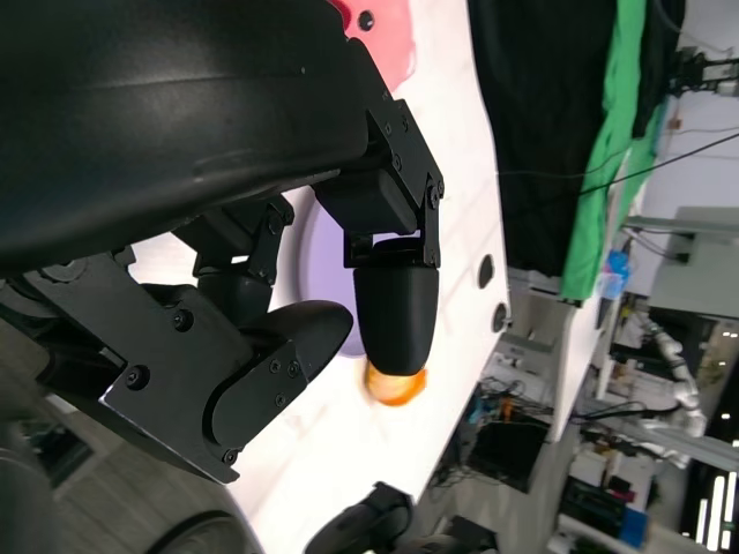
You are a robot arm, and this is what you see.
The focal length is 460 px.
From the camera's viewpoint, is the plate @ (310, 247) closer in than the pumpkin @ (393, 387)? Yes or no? yes
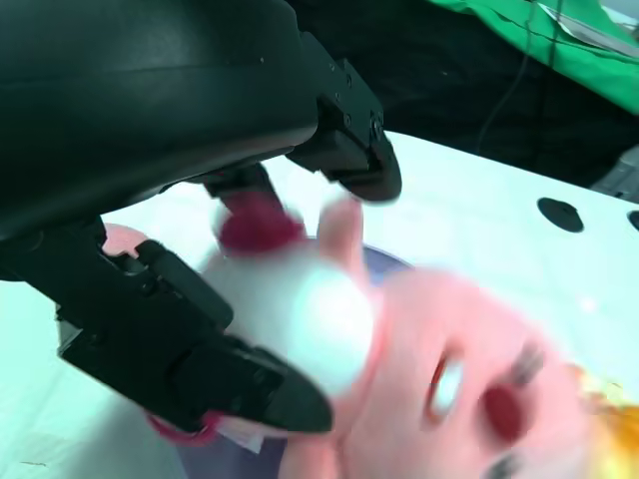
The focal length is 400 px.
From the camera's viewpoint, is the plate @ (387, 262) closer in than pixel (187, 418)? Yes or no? no
